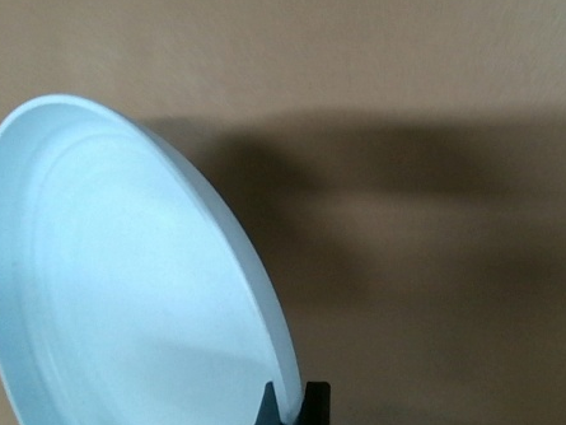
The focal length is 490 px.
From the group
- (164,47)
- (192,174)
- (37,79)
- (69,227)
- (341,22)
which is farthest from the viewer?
(37,79)

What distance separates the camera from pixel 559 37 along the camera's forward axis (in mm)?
162

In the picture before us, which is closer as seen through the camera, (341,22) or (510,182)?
(510,182)

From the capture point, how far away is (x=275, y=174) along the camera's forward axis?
0.756 ft

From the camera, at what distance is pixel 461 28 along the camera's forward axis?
0.582 ft

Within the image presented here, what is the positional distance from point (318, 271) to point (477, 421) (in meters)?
0.097

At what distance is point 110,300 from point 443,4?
7.17 inches

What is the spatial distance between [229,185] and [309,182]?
0.144ft

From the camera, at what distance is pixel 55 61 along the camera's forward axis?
0.940 ft

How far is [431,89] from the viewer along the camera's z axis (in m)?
0.187

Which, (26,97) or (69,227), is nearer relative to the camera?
(69,227)

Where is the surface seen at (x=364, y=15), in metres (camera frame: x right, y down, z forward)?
(0.032, -0.078, 0.194)

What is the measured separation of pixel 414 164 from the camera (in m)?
0.197

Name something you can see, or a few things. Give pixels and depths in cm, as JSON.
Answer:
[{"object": "blue plate", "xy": [125, 304], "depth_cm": 21.6}]

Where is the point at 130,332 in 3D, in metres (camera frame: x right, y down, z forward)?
(-0.066, 0.052, 0.219)

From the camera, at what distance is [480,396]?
0.203 m

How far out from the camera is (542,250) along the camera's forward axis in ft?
0.585

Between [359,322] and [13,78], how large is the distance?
0.247 meters
